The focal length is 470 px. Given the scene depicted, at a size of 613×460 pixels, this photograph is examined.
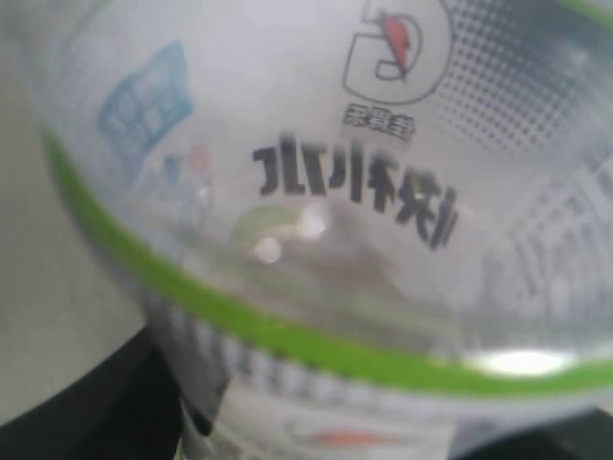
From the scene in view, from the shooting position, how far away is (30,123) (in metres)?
0.195

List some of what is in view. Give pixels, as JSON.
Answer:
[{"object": "label", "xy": [336, 193]}]

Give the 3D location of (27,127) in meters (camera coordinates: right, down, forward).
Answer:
(-0.112, -0.034, 0.193)

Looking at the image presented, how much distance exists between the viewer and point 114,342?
156mm

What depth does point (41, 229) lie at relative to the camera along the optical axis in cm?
17.1

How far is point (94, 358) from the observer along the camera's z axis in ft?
0.497

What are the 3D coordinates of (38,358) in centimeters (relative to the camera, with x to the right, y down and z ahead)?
(-8.2, 4.5, 14.7)

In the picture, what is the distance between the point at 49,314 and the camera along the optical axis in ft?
0.510

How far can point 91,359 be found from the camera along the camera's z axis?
15.1cm

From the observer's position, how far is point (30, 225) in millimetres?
171

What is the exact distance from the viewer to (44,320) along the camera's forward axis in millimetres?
154

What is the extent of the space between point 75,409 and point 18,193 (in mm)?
144
